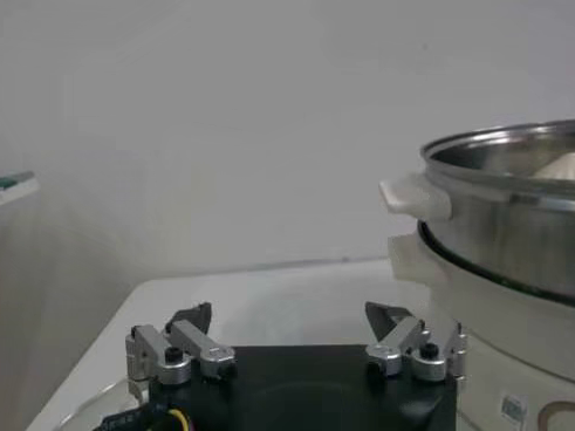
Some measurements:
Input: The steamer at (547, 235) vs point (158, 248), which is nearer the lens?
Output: the steamer at (547, 235)
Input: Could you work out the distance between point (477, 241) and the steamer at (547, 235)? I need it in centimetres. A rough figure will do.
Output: 5 cm
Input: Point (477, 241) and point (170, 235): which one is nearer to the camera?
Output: point (477, 241)
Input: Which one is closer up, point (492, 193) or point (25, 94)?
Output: point (492, 193)
